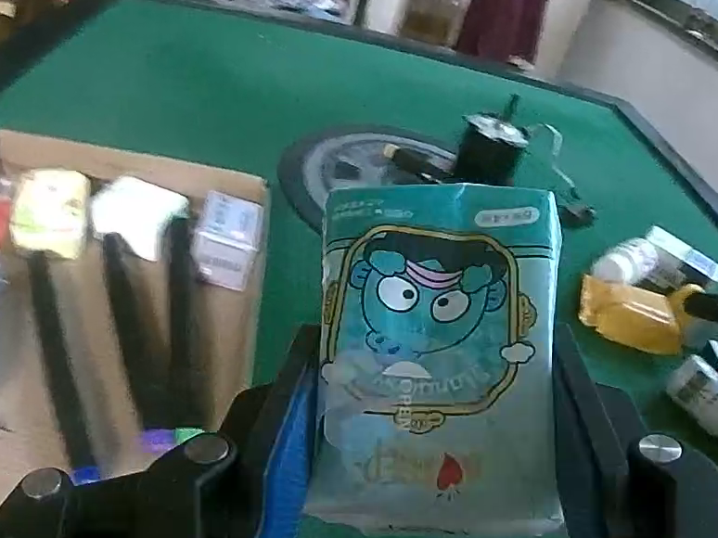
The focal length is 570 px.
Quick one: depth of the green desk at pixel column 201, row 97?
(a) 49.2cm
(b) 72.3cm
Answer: (a)
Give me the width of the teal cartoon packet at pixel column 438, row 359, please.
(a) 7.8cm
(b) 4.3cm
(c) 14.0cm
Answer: (b)
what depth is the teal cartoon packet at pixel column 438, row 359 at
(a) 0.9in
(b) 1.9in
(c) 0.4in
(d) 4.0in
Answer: (d)
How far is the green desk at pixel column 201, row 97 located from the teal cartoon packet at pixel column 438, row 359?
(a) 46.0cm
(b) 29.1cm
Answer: (a)
